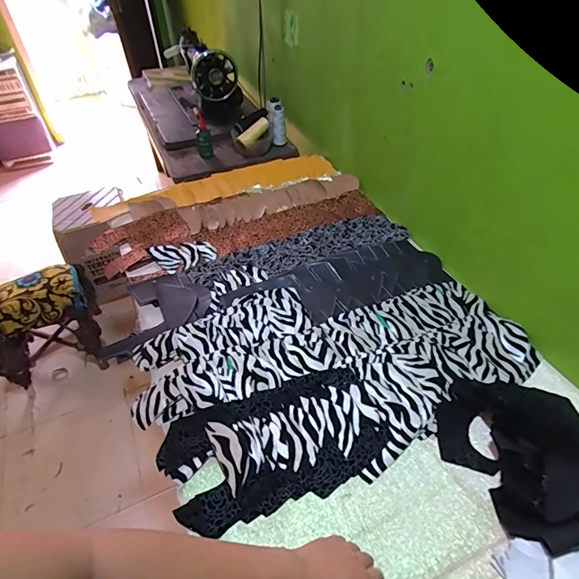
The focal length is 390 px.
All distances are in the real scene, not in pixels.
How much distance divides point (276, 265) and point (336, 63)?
569 mm

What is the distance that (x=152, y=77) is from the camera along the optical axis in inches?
68.39

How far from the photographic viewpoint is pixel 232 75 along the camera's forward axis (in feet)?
4.14

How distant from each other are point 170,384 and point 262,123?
0.89m

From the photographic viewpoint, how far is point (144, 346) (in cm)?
68.3

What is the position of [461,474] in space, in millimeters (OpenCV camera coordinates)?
(234, 253, 529)

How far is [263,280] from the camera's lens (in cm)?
78.5

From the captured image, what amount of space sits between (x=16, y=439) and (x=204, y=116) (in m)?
1.31

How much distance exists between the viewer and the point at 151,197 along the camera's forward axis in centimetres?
100.7

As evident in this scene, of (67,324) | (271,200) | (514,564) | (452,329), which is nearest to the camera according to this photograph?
(514,564)

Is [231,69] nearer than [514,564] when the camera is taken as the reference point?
No

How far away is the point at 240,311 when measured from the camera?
0.72 meters

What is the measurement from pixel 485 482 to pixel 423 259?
444mm

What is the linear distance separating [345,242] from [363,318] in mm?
221

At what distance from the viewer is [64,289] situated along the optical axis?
1.37m

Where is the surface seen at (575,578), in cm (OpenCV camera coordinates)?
(31.6, 31.9, 42.9)

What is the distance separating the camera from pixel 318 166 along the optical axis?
115.2 centimetres

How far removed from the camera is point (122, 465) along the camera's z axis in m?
1.28

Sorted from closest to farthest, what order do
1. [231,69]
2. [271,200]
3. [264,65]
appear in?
1. [271,200]
2. [231,69]
3. [264,65]

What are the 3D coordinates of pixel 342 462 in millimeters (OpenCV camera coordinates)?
(75, 241, 543)

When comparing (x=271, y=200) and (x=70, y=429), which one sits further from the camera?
(x=70, y=429)

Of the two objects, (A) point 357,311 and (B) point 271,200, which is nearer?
(A) point 357,311

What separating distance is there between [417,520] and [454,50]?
71.8 cm
